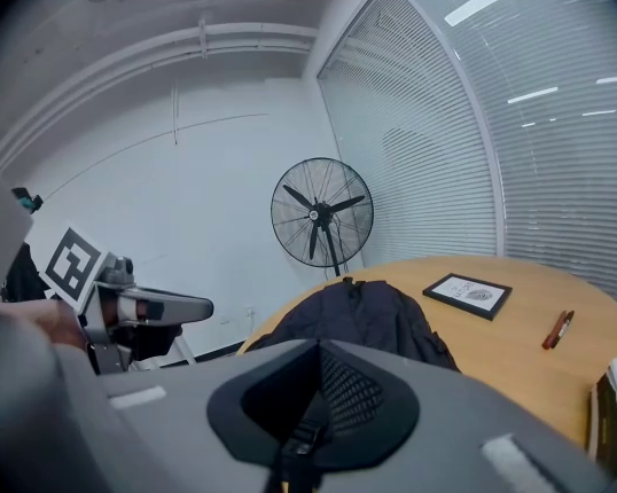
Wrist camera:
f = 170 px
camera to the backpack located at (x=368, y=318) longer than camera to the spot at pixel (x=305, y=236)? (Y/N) N
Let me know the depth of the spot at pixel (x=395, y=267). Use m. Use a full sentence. Measured from the camera, the spot at pixel (x=395, y=267) is 0.7 m away.
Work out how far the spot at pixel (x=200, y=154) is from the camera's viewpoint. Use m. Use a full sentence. The spot at pixel (x=200, y=154) appears at a camera distance of 1.3 m.
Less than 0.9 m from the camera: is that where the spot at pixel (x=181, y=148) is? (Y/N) N
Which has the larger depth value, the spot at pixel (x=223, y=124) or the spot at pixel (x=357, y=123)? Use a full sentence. Measured from the camera, the farther of the spot at pixel (x=223, y=124) and the spot at pixel (x=357, y=123) is the spot at pixel (x=223, y=124).
